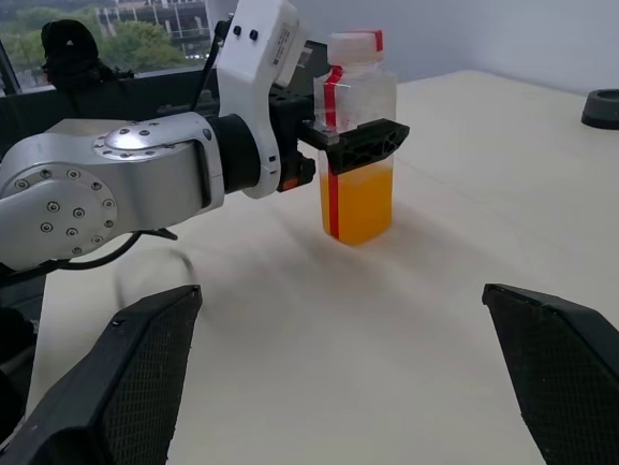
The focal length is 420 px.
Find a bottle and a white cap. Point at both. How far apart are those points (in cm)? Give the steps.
Bottle: pixel (356, 93), depth ~ 28.8 cm
White cap: pixel (354, 47), depth ~ 28.4 cm
Offset across the image ~ 3.0 cm
Depth offset = 28.8 - 28.4 = 0.4 cm
Straight-line distance = sqrt(offset across the image**2 + depth offset**2) = sqrt(3.0**2 + 0.4**2) = 3.0 cm
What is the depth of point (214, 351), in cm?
26.7
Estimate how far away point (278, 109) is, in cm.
27.8
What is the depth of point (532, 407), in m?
0.083
